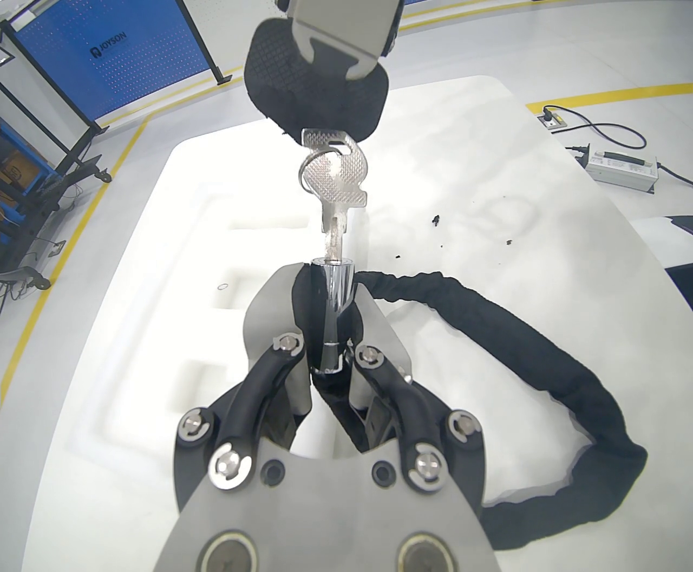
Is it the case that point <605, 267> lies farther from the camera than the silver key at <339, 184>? Yes.
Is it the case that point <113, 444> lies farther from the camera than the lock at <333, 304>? Yes.
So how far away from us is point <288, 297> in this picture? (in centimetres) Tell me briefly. Point <288, 297> appears at a camera distance of 9.3 centimetres.
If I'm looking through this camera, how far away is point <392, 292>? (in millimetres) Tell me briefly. From where the picture was taken, point <392, 292> is about 236 millimetres away.
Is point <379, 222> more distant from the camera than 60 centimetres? No.
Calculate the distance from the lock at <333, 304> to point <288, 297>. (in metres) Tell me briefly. From the lock at <333, 304> to point <288, 297> it is 0.019 metres.
